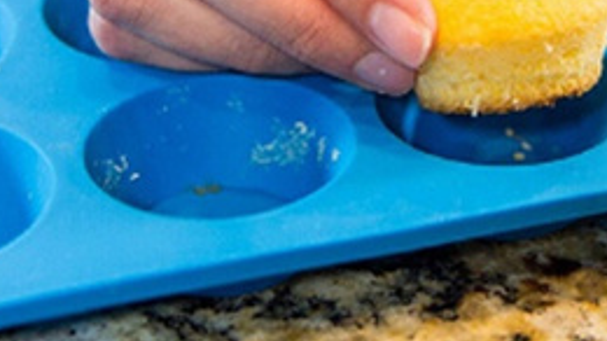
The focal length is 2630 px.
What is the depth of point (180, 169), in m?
0.519
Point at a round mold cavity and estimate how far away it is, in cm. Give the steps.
Pixel: (218, 148)
Edges: (87, 159), (351, 136)
Size in the image = √((351 − 87)² + (159 − 136)²) = 265 px
True size ≈ 5.2 cm
Depth = focal length × true size ÷ size in the image = 2630 × 5.2 ÷ 265 = 51.6 cm
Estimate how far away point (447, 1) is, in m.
0.517
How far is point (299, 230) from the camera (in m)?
0.479
